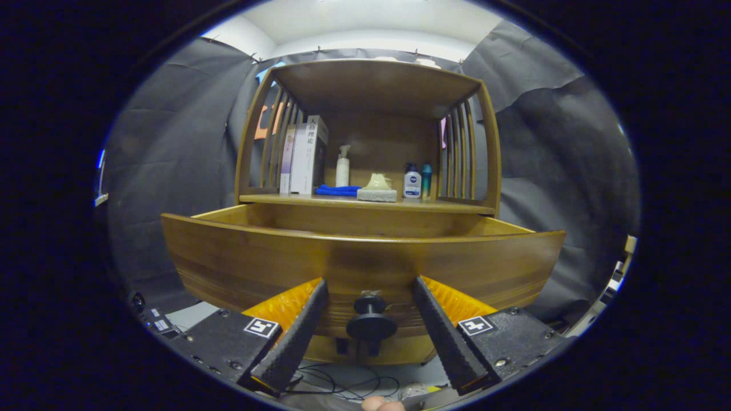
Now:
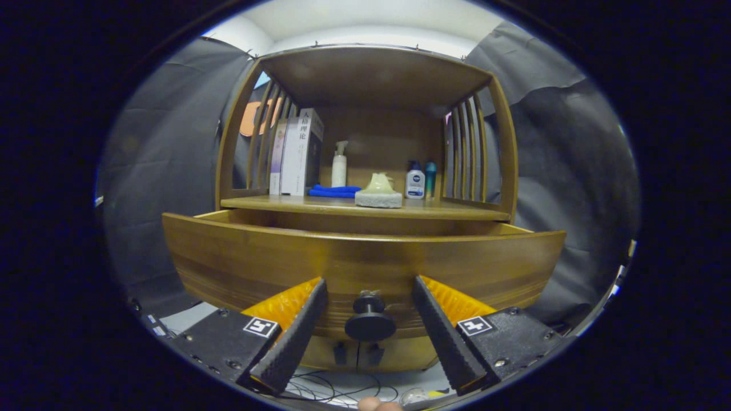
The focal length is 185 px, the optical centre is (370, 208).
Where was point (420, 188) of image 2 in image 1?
[417, 188]
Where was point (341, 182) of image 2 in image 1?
[344, 182]
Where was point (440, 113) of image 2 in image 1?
[436, 119]
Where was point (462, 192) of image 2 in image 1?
[455, 191]
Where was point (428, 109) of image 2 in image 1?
[424, 115]
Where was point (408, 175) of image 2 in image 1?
[405, 176]
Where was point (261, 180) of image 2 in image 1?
[272, 179]
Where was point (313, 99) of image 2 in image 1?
[318, 106]
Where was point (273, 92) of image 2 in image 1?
[283, 99]
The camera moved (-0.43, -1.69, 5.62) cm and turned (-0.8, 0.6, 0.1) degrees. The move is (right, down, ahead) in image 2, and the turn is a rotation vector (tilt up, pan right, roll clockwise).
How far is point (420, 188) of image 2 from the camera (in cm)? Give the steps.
Match in image 1: (417, 188)
Lens distortion: small
Without the rotation = (417, 188) rotated by (0.8, -0.6, -0.1) degrees = (415, 185)
Shift in x = 415 − 420 = -5 px, too small to triangulate
Depth by eye ≈ 59.1 cm
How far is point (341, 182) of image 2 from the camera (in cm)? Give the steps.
Match in image 1: (344, 182)
Lens distortion: small
Without the rotation = (344, 182) rotated by (0.8, -0.6, -0.1) degrees = (342, 179)
Shift in y = 179 − 182 = -3 px, too small to triangulate
Depth by eye ≈ 55.6 cm
